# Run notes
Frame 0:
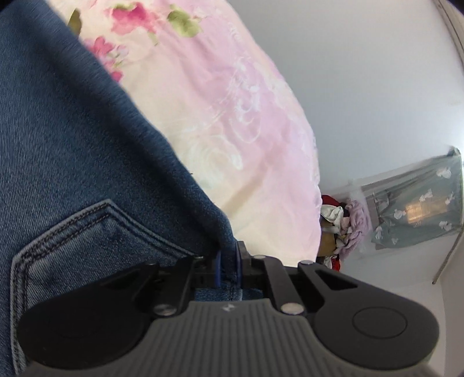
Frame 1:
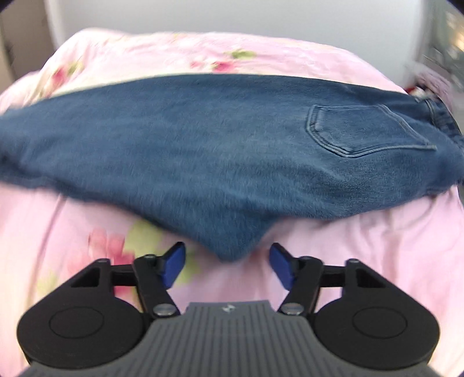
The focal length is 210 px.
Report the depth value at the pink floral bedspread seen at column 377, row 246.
About 149 mm.
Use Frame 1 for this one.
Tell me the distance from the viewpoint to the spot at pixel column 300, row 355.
It's about 38 mm away.
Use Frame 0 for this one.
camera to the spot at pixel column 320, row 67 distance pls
Maybe 1077 mm.
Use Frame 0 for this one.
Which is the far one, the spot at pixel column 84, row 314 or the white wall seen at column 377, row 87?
The white wall seen at column 377, row 87, it's more distant.
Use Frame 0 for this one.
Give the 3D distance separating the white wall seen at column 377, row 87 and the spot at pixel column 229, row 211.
That's roughly 1405 mm.
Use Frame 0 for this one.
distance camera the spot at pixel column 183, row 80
The depth is 166 mm.
